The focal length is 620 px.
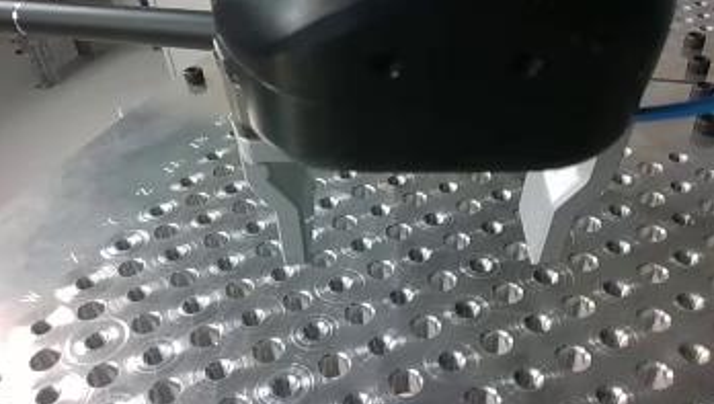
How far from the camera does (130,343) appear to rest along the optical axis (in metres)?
0.18

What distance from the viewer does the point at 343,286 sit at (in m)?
0.19

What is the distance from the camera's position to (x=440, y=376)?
0.16 metres

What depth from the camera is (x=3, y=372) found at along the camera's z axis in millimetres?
176

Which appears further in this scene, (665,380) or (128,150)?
(128,150)

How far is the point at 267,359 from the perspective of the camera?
0.17 meters

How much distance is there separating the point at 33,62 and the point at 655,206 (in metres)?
2.15

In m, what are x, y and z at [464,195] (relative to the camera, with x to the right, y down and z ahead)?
(0.039, -0.002, 0.226)

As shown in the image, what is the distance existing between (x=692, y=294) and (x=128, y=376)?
0.528 feet

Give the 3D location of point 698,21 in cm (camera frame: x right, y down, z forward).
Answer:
(18.9, -10.0, 34.3)

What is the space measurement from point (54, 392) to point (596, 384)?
0.14 m

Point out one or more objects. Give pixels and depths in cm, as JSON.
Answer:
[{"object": "perforated desk", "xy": [239, 357], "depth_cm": 17.3}]

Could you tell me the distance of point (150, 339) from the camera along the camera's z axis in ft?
0.59

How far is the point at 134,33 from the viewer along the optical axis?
0.51 metres

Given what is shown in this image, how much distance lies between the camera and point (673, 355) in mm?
161

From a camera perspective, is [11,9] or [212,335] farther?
[11,9]

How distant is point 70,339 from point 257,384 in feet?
0.20

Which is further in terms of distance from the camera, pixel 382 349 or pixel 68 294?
pixel 68 294
